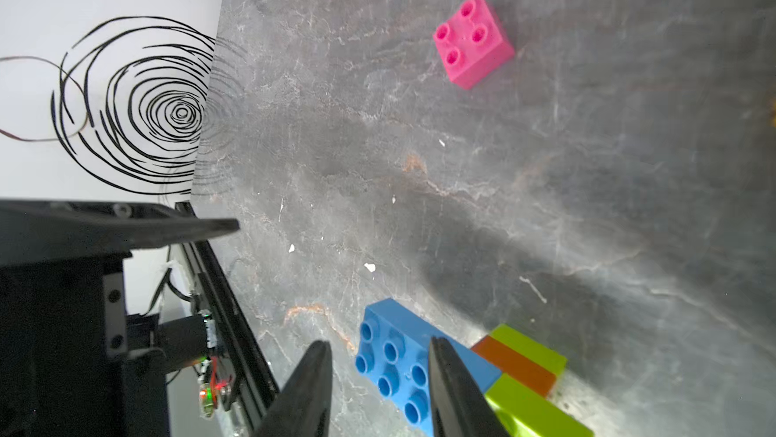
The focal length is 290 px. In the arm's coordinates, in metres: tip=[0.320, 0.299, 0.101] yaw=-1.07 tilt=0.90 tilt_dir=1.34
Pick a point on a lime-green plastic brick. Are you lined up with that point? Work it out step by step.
Lime-green plastic brick: pixel (532, 349)
Where the gripper would land if lowered vertically: (496, 296)
Offset right in the image ≈ 0.020 m
Offset up in the image ≈ -0.017 m
Image right, in the arm's axes = (cos(yaw), sin(yaw)) = (cos(-1.07), sin(-1.07)) = (0.480, -0.877)
Image up, in the arm's axes = (-sin(yaw), cos(yaw)) = (0.877, 0.480)
Move = offset right × image right + offset up × image up = 0.020 × (0.480, -0.877) + (-0.017) × (0.877, 0.480) = (-0.005, -0.026) m
New position = tip + move = (0.320, 0.299) + (-0.005, -0.026) = (0.315, 0.273) m
Length of the move = √((-0.005)² + (-0.026)²) = 0.026 m
Lined up (within 0.02 m)? 0.026 ≥ 0.02, so no
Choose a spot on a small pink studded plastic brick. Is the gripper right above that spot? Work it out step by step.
Small pink studded plastic brick: pixel (470, 40)
Where the gripper would land if lowered vertically: (496, 296)
Offset right in the image ≈ 0.002 m
Offset up in the image ≈ 0.124 m
Image right, in the arm's axes = (cos(yaw), sin(yaw)) = (cos(-1.07), sin(-1.07)) = (0.480, -0.877)
Image up, in the arm's axes = (-sin(yaw), cos(yaw)) = (0.877, 0.480)
Move = offset right × image right + offset up × image up = 0.002 × (0.480, -0.877) + 0.124 × (0.877, 0.480) = (0.110, 0.058) m
New position = tip + move = (0.320, 0.299) + (0.110, 0.058) = (0.430, 0.357) m
Length of the move = √(0.110² + 0.058²) = 0.124 m
Lined up (within 0.02 m)? 0.124 ≥ 0.02, so no
